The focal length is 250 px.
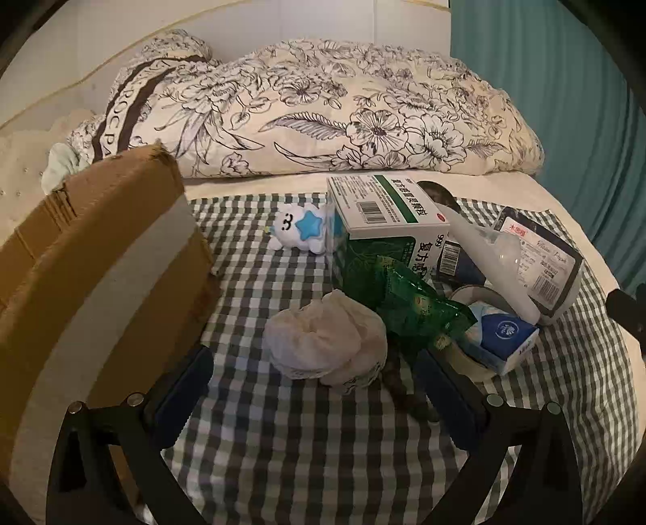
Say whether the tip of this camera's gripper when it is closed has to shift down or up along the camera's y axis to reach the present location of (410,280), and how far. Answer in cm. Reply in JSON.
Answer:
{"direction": "up", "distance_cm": 3.2}

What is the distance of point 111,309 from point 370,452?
0.588 feet

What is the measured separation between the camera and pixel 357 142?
34.7 cm

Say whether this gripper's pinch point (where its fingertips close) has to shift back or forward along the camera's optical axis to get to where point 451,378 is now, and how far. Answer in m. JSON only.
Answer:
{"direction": "back", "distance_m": 0.055}

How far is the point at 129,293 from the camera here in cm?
11.0

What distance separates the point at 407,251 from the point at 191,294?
16.2 cm

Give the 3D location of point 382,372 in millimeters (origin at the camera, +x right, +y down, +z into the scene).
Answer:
(53, 73, 175)

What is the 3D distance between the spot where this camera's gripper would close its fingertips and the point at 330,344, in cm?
2.0

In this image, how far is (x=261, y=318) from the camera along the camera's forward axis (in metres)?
0.215

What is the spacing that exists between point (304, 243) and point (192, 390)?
0.614 ft

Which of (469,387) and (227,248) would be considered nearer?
(469,387)

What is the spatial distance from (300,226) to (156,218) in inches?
5.60

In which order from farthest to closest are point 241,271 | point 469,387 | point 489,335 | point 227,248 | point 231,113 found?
1. point 231,113
2. point 227,248
3. point 241,271
4. point 489,335
5. point 469,387

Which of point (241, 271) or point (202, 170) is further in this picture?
point (202, 170)

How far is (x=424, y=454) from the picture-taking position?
0.420ft

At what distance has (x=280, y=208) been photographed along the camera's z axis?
0.277 m

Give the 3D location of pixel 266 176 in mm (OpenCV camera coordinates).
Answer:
(-80, -173, 400)

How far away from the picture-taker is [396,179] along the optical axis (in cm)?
19.4

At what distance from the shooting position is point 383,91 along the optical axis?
0.349m

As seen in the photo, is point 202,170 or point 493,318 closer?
point 493,318

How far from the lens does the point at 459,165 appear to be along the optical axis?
37.9cm

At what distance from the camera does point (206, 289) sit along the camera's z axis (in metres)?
0.198

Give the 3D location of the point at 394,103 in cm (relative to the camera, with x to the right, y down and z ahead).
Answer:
(14.4, -30.7, 34.6)

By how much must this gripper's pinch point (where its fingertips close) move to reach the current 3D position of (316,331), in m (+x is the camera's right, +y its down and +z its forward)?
(0.002, -0.001, 0.020)

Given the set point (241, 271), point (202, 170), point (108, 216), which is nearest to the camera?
point (108, 216)

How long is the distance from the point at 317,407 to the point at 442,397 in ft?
0.344

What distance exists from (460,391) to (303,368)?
100mm
